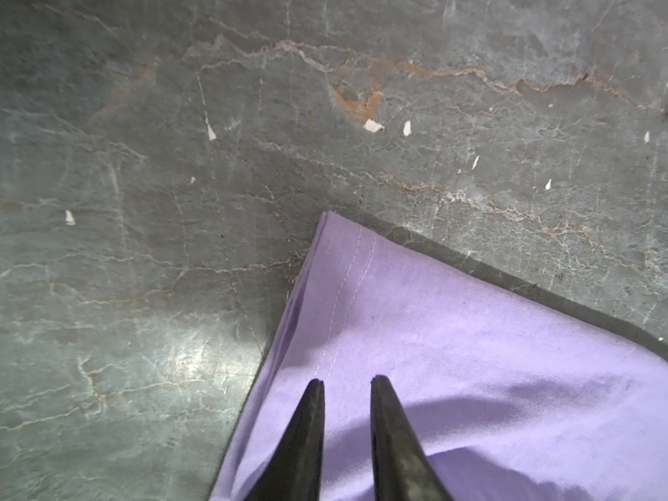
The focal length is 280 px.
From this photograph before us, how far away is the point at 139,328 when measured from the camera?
10.9 cm

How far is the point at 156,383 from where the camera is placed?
0.12 meters

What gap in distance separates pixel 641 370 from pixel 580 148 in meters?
0.12

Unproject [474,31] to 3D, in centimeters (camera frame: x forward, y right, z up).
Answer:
(10.5, 5.5, 8.1)

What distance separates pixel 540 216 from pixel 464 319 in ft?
0.19

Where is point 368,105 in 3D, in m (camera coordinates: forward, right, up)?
(0.105, 0.013, 0.052)

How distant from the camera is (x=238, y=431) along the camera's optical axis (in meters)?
0.12

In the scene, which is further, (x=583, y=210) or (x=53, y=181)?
(x=583, y=210)

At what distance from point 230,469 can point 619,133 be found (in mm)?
226

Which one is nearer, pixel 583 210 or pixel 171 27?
pixel 171 27

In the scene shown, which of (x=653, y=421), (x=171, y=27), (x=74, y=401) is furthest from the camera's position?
(x=653, y=421)

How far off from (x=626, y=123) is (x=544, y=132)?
0.05 metres

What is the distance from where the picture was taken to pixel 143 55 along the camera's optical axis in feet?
0.30

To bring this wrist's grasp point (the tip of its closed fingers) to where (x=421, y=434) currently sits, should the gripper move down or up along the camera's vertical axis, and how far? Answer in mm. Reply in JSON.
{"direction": "down", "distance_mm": 31}

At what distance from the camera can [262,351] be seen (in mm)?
118

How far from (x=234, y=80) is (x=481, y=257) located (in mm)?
120

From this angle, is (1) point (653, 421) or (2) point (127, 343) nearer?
(2) point (127, 343)

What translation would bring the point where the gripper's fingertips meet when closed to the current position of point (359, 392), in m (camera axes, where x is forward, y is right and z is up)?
(0.028, 0.007, -0.011)

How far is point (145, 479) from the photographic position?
0.400 feet

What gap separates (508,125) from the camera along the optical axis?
114 mm

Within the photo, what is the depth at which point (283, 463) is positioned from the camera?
64 mm

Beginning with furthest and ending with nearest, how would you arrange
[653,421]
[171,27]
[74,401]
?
[653,421]
[74,401]
[171,27]

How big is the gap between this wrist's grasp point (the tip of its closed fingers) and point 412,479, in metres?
0.04

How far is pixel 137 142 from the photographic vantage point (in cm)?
9.7

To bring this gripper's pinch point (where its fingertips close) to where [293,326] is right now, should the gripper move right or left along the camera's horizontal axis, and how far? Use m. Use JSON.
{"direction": "left", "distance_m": 0.020}

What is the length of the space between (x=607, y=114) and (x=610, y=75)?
0.02 meters

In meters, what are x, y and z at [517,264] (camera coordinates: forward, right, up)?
(0.128, 0.087, -0.006)
